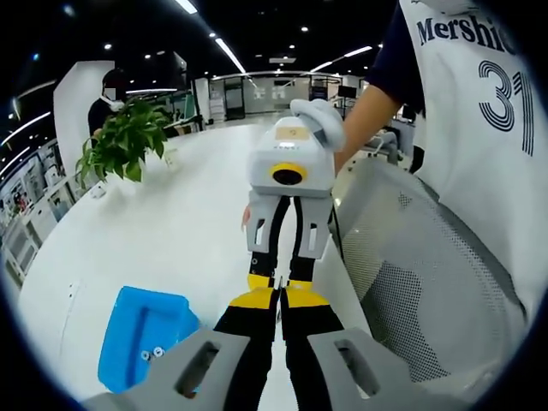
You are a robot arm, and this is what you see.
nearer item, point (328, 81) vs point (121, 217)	point (121, 217)
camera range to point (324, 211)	0.171 m
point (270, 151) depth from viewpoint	0.124 m
